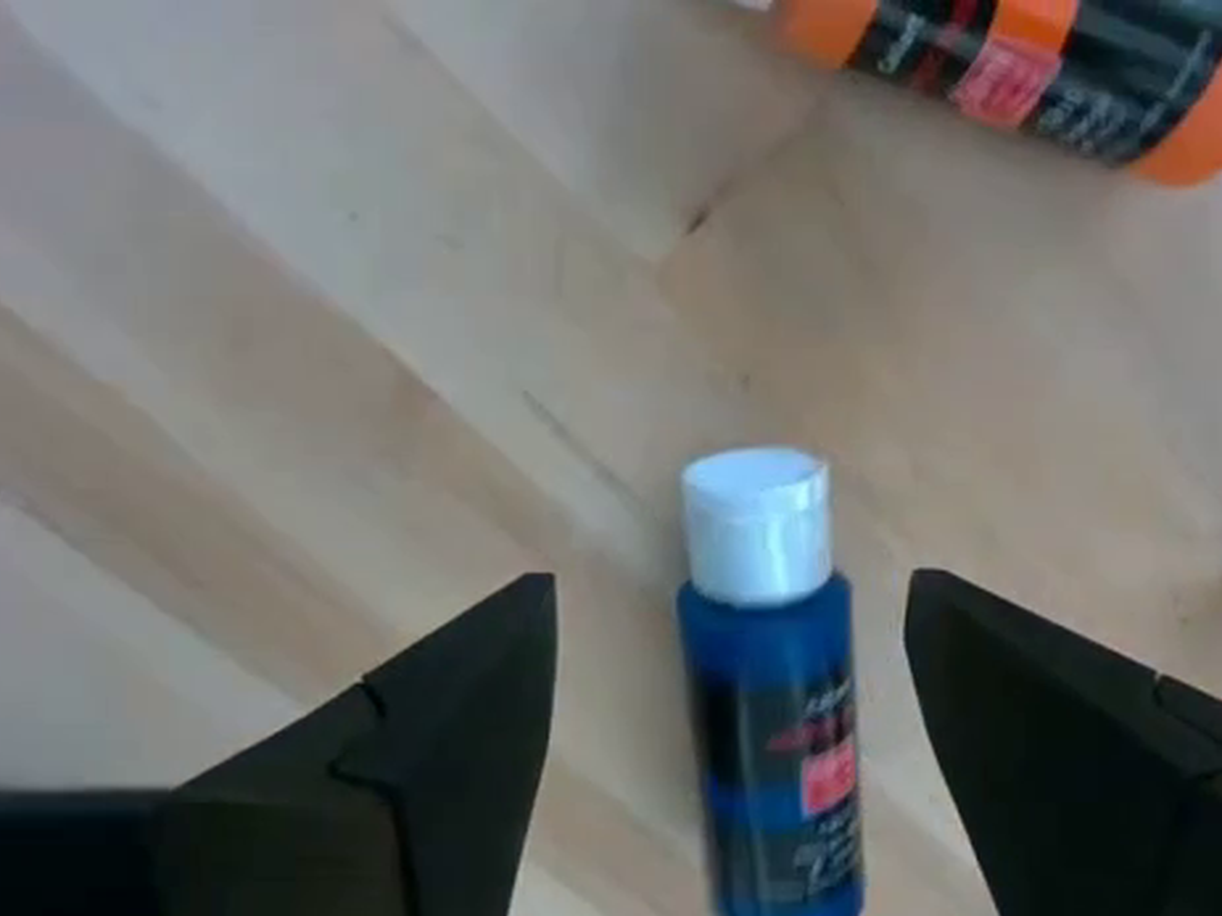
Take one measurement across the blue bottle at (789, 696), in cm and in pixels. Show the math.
Actual size ~ 3.0 cm
Edges: (691, 702), (852, 693)
Size in the image = sqrt((852 - 691)**2 + (702 - 693)**2) = 161 px
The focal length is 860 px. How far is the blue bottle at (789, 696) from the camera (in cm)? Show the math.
Distance = focal length * actual size / size in the image = 860 * 3.0 / 161 = 16.0 cm
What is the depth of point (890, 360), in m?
0.168
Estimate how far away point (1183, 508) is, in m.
0.178
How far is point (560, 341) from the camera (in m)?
0.166
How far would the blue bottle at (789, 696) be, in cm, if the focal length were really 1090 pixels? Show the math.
Distance = focal length * actual size / size in the image = 1090 * 3.0 / 161 = 20.3 cm
